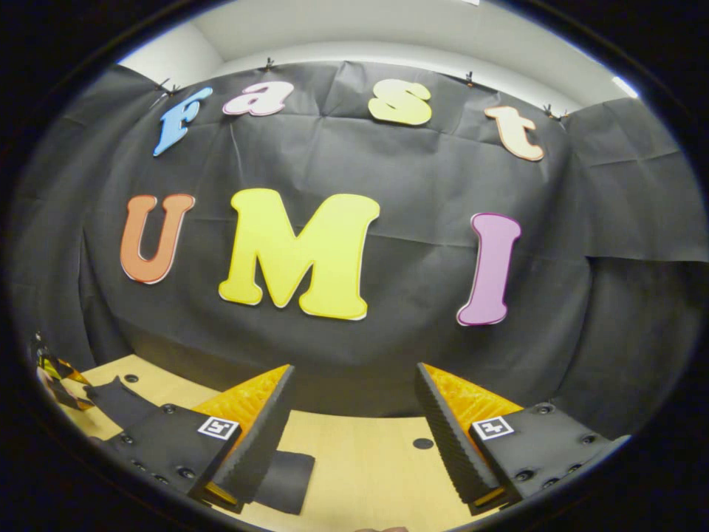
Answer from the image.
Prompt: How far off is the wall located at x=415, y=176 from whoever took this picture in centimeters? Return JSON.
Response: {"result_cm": 58.3}

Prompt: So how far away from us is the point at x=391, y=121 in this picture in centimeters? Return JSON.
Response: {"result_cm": 60.6}

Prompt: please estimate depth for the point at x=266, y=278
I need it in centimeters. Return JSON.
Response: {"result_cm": 53.7}

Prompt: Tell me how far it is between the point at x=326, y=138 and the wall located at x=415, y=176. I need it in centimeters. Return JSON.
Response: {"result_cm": 28.0}

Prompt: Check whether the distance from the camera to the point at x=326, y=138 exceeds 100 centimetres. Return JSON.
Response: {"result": false}

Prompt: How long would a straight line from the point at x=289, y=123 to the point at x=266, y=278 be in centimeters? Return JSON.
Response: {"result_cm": 52.3}

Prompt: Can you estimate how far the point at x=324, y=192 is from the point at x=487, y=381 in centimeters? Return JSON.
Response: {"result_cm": 78.0}

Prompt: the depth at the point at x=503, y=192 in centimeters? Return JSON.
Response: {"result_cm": 57.2}

